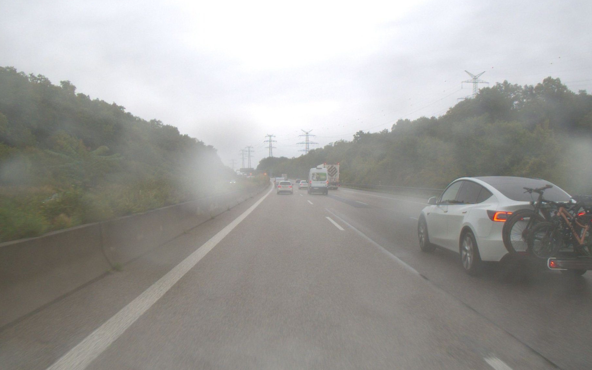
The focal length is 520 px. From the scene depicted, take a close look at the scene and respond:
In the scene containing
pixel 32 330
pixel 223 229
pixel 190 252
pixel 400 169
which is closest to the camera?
pixel 32 330

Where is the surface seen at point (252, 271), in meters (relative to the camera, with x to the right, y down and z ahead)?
(-0.74, 1.39, 8.84)

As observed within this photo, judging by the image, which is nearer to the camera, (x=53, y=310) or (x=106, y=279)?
(x=53, y=310)

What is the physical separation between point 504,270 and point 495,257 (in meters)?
0.51

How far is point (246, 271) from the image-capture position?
29.0 ft

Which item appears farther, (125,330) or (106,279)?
(106,279)

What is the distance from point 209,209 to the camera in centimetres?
2082

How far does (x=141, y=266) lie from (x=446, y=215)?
18.9ft

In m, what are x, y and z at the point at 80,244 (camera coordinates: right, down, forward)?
(-3.12, 0.81, 7.60)

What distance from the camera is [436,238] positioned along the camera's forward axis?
1065 centimetres

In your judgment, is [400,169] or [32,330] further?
[400,169]

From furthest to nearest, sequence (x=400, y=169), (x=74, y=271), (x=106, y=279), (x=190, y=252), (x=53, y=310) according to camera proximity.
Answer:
(x=400, y=169) > (x=190, y=252) > (x=106, y=279) > (x=74, y=271) > (x=53, y=310)

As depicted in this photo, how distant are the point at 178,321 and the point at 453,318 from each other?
3.06 metres

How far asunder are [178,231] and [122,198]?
1881 millimetres

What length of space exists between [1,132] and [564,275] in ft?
270

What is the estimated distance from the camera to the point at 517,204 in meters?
6.90

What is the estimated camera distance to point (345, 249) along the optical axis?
12.1 metres

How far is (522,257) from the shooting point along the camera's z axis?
6.88 metres

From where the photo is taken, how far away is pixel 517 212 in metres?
7.22

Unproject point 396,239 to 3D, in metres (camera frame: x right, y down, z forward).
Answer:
(2.66, 1.37, 13.88)

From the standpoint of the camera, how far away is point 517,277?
6.84m

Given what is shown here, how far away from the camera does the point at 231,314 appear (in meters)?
6.14

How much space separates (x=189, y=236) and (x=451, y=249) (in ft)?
23.9
